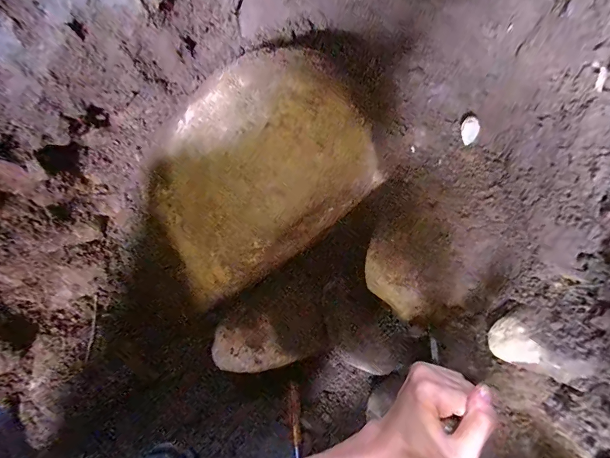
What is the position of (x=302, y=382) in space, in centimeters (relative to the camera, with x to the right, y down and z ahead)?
(-0.5, 24.3, 54.5)

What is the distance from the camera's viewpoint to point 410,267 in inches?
15.31

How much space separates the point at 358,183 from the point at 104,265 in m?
0.382

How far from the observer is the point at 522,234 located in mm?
359

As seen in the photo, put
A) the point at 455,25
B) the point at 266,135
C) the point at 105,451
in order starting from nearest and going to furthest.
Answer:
the point at 266,135, the point at 455,25, the point at 105,451

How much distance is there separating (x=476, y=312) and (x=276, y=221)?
0.791ft

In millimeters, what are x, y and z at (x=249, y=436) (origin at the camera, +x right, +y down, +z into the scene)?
(-85, 315, 521)

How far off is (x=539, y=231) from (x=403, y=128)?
184mm

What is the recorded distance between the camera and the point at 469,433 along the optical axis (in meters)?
0.278

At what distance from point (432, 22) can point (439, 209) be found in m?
0.207

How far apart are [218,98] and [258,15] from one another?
131 mm

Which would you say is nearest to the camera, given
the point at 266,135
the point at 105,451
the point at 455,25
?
the point at 266,135

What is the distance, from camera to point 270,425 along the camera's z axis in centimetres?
52.8

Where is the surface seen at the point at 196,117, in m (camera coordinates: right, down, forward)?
(-0.124, -0.128, 0.393)

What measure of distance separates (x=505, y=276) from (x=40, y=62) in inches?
20.79

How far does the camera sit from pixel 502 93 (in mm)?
364

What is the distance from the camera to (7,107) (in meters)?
0.354

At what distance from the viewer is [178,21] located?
0.379 metres

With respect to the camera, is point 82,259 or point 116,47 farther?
point 82,259

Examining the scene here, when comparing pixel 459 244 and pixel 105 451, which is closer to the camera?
pixel 459 244

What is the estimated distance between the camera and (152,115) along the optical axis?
478 mm

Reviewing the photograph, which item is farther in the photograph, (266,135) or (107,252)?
(107,252)

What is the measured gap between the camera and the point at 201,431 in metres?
0.516
